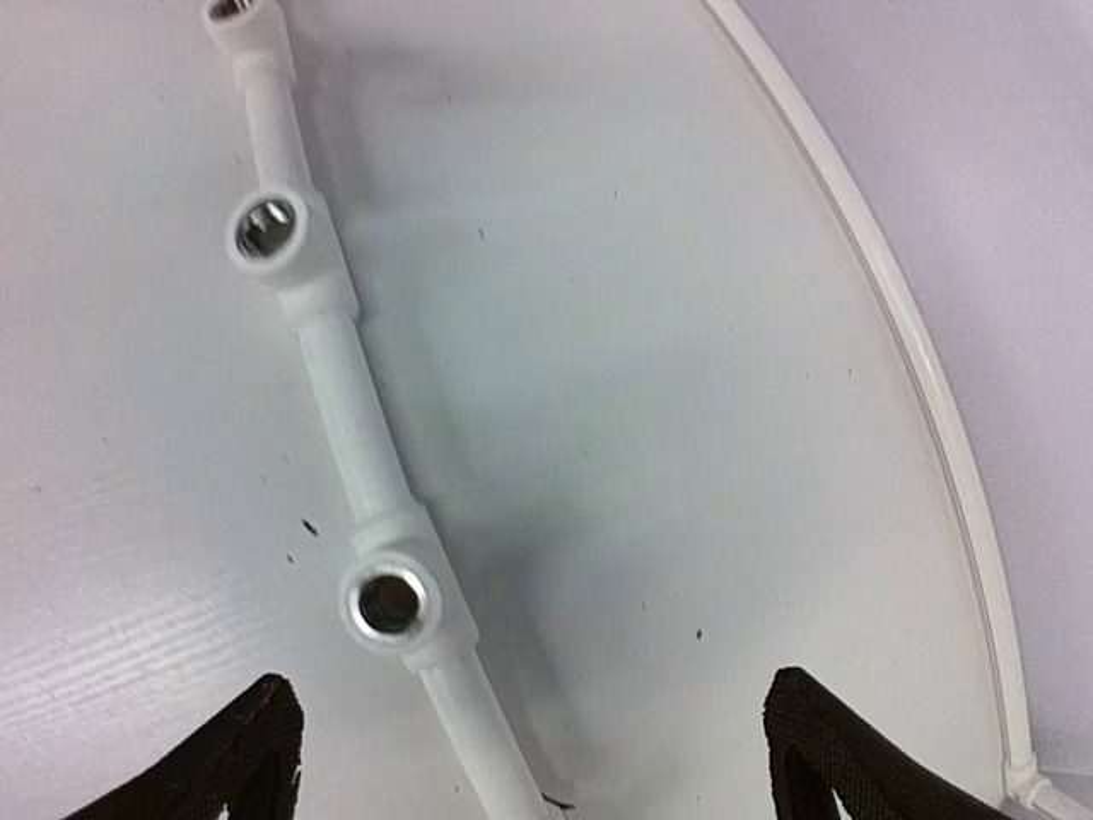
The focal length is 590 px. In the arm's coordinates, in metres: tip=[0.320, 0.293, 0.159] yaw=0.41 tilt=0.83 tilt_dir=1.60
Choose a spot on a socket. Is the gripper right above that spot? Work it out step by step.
Socket: at (388, 600)
Going straight down, the gripper lands at: (426, 645)
Gap right in the picture ≈ -0.012 m
Gap up in the picture ≈ 0.015 m
Picture right, in the arm's axes = (cos(yaw), sin(yaw)) = (cos(0.41), sin(0.41)) = (0.917, 0.399)
Picture up, in the arm's axes = (-sin(yaw), cos(yaw)) = (-0.399, 0.917)
Move = gap right × picture right + gap up × picture up = -0.012 × (0.917, 0.399) + 0.015 × (-0.399, 0.917) = (-0.017, 0.009) m
Goal = tip + move = (0.320, 0.293) + (-0.017, 0.009) = (0.303, 0.302) m
Length of the move = √((-0.017)² + 0.009²) = 0.019 m
Lined up (within 0.02 m)? 0.019 < 0.02, so yes
